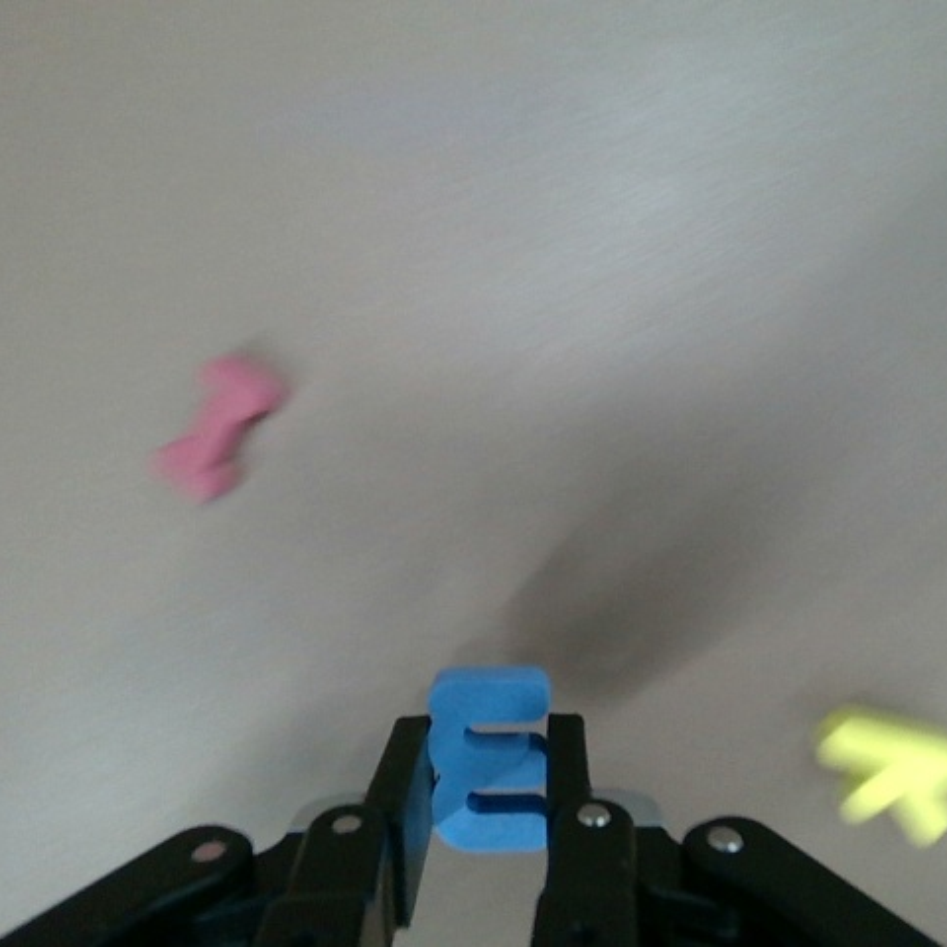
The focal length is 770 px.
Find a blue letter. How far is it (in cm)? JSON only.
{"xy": [486, 760], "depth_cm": 14.6}
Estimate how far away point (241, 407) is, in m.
0.173
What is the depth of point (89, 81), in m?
0.166
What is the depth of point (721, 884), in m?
0.101
